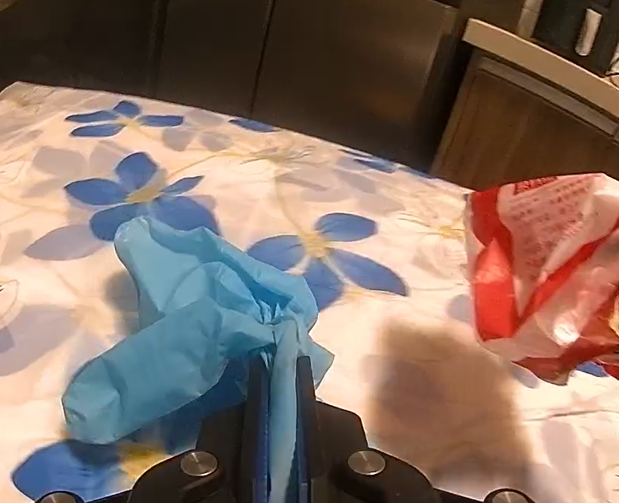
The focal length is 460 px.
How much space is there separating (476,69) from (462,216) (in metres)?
0.588

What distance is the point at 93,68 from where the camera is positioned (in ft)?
3.481

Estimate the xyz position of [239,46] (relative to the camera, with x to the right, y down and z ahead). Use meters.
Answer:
(-0.148, -0.451, 0.937)

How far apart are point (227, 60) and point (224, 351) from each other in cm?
98.2

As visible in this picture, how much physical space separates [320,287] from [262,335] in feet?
0.423

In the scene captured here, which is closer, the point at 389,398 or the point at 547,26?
the point at 389,398

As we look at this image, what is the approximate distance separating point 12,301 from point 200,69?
976mm

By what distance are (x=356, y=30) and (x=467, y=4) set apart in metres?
0.221

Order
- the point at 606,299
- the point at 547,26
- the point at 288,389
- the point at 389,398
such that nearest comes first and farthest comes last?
the point at 288,389 < the point at 606,299 < the point at 389,398 < the point at 547,26

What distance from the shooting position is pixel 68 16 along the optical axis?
91.3 cm

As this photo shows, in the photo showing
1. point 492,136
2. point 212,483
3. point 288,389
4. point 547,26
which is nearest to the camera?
point 212,483

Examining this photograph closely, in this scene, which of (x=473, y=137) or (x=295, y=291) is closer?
(x=295, y=291)

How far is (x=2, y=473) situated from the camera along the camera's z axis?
115 mm

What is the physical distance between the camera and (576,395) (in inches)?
8.84

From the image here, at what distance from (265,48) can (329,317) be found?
82.4 centimetres

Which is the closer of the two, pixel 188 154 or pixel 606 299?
pixel 606 299

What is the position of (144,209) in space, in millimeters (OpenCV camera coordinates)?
(-97, -25, 260)

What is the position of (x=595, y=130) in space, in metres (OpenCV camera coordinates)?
(0.538, -0.227, 0.722)

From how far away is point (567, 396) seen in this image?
222mm

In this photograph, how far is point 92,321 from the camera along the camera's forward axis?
0.601 ft

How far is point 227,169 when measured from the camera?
12.91 inches

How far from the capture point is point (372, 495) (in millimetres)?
66

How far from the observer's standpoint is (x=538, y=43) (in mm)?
1000
